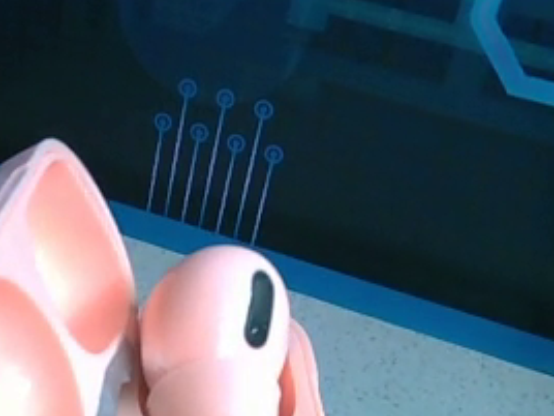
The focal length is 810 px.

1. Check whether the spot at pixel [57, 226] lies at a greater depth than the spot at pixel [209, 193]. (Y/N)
N
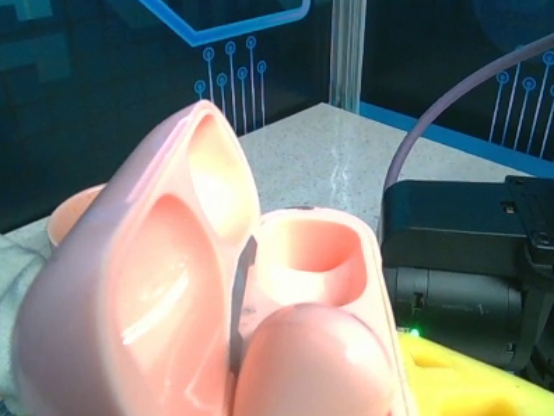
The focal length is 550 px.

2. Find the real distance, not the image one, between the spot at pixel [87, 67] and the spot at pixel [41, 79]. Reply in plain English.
Just about 5.1 centimeters.
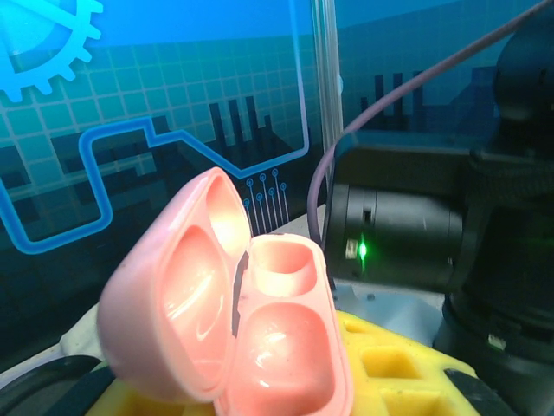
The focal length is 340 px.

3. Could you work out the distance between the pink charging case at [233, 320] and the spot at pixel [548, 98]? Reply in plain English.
roughly 13.5 centimeters
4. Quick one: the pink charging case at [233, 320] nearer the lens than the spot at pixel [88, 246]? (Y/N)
Y
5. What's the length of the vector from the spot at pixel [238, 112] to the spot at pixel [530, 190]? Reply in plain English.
Straight line: 59.8 centimeters.
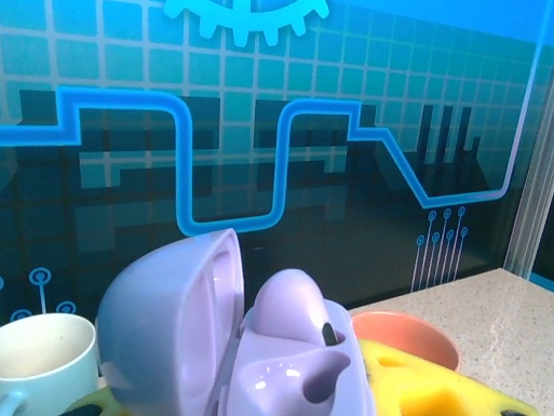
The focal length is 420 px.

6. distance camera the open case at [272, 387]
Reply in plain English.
Roughly 6.2 centimeters from the viewpoint.
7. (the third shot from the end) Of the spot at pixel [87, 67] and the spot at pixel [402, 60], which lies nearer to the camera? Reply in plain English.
Going with the spot at pixel [87, 67].
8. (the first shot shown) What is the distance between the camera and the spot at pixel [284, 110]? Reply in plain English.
72.7 centimeters.
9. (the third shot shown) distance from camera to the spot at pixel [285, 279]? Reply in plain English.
8.3 centimeters.
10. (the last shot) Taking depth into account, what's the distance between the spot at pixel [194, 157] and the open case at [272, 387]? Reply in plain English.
roughly 39.3 centimeters
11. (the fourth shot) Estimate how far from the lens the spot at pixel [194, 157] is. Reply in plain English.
Close to 43.8 centimeters.
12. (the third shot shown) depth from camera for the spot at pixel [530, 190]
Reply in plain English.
About 12.0 centimeters from the camera.
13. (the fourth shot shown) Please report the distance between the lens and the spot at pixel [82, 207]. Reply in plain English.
About 39.6 centimeters from the camera.
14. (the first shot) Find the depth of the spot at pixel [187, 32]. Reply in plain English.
It's about 71.9 centimeters away.
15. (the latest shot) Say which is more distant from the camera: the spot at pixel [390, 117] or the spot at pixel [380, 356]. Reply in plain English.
The farther one is the spot at pixel [390, 117].
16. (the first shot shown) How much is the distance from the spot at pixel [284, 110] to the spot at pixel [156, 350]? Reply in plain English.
Roughly 66.1 centimeters in a straight line.
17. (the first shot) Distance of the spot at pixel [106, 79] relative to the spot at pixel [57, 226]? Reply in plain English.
That's roughly 70.6 centimeters.
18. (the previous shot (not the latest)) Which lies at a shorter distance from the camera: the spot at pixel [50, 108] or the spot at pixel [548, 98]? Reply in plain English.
It's the spot at pixel [548, 98].
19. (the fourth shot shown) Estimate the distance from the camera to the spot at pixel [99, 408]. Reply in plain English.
6.7 centimeters or so.
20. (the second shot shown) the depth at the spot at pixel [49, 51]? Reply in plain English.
It's about 54.3 centimeters away.
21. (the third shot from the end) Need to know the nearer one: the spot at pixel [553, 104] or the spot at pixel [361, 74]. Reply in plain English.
It's the spot at pixel [553, 104].
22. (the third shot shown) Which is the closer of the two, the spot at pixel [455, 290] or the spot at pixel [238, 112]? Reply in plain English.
The spot at pixel [455, 290] is in front.
